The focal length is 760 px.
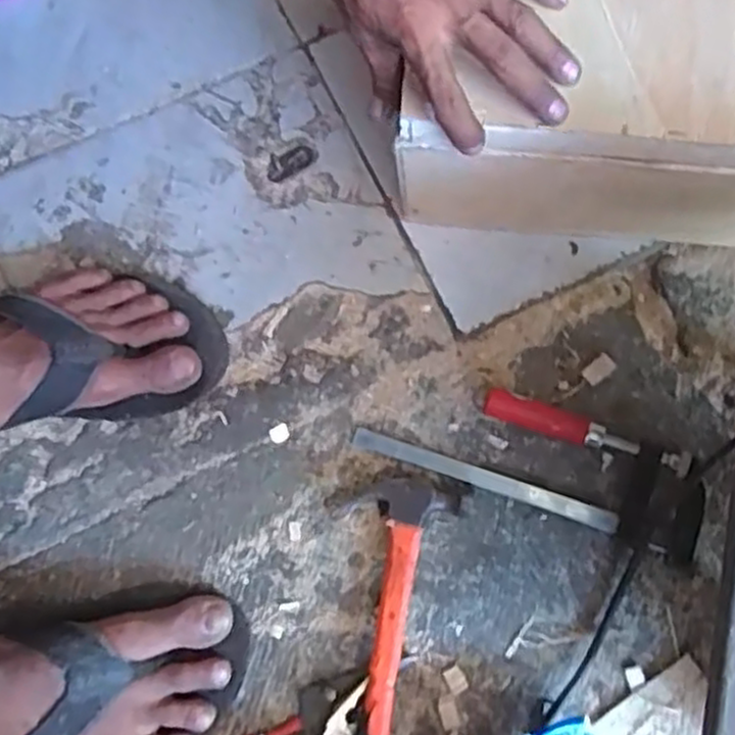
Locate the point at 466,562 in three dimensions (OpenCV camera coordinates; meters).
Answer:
(0.072, 0.140, 0.547)

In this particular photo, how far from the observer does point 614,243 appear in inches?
22.60

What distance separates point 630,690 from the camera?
0.508 m

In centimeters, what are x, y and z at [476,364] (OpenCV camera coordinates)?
(8.5, -0.2, 58.3)

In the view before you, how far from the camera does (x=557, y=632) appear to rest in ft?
1.725

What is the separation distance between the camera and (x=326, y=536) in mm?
563

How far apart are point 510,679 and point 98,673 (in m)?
0.269

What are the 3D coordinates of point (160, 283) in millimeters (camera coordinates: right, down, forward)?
(-157, -66, 601)

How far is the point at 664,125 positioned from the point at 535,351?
7.86 inches

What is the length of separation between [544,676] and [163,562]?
0.926 ft

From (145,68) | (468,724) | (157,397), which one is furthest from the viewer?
(145,68)

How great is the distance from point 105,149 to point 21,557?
12.71 inches

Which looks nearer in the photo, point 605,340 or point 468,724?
point 468,724

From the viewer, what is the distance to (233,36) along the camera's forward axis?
0.654 m

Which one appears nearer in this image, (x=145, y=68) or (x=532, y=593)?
(x=532, y=593)

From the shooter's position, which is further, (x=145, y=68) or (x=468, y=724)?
(x=145, y=68)

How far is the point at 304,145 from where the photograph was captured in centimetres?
62.2

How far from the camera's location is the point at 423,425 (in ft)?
1.892

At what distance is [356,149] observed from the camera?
0.621m

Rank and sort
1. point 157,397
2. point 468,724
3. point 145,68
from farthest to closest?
point 145,68, point 157,397, point 468,724

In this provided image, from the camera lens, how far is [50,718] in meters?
0.497

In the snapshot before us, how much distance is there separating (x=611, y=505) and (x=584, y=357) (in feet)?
0.371

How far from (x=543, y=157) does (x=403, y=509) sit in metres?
0.260
